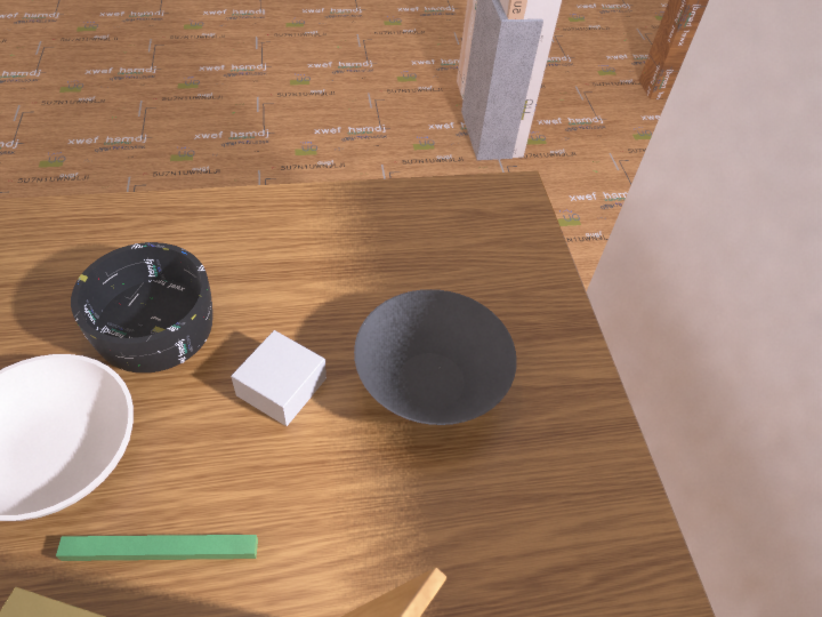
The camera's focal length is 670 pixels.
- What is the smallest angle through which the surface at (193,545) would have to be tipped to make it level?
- 0°
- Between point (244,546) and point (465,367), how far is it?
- 19.4cm
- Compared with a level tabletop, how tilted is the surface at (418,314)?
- 50°
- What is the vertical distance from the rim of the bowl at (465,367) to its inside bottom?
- 3.7cm
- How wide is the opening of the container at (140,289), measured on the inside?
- 8.3cm
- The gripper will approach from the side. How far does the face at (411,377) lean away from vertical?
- 90°
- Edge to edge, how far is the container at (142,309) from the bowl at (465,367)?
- 11.0cm
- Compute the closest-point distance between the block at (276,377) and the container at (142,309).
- 4.5cm
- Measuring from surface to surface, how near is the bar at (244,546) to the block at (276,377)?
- 7.8cm
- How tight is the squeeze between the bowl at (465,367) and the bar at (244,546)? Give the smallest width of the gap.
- 10.8cm
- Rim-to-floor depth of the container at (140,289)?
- 3.5cm
